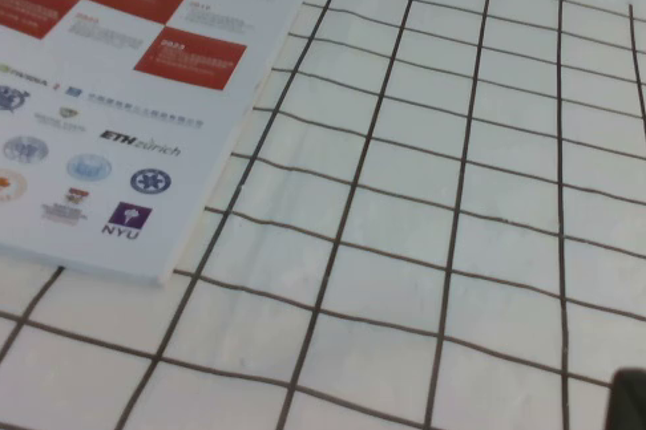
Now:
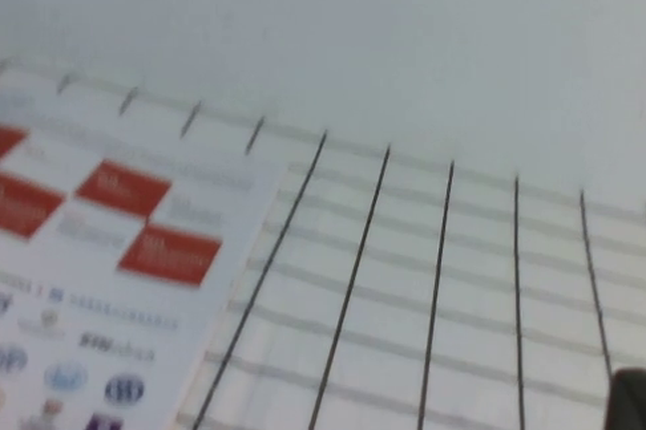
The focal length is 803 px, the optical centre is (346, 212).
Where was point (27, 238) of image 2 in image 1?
[40, 37]
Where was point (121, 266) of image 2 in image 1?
[139, 67]
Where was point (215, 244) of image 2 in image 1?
[239, 50]
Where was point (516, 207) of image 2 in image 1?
[560, 22]
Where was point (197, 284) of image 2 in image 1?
[220, 87]
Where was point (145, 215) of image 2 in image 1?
[163, 19]
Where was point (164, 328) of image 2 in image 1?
[188, 126]
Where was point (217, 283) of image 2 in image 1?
[242, 86]
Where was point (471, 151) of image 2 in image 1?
out of view
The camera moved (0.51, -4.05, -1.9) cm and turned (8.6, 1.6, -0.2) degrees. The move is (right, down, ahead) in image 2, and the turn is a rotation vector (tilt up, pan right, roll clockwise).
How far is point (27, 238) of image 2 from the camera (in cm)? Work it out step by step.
Match in image 1: (40, 37)
Lens distortion: small
Corrected for the turn = (40, 37) rotated by (-8.6, -1.6, 0.2) degrees = (21, 158)
Parallax in y = 158 - 238 = -80 px
Pixels from centre = 158 - 212 = -54 px
Depth = (focal length · move down - pixels from centre · move ahead) / parallax = (803 · (-4.05) - (-54) · (-1.9)) / (-80) = (-3252.15 - 102.6) / (-80) = -3354.75 / (-80) = 41.9 cm
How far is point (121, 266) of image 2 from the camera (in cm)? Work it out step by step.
Match in image 1: (139, 67)
Lens distortion: small
Corrected for the turn = (139, 67) rotated by (-8.6, -1.6, 0.2) degrees = (119, 188)
Parallax in y = 188 - 266 = -78 px
Pixels from centre = 188 - 212 = -24 px
Depth = (focal length · move down - pixels from centre · move ahead) / parallax = (803 · (-4.05) - (-24) · (-1.9)) / (-78) = (-3252.15 - 45.6) / (-78) = -3297.75 / (-78) = 42.3 cm
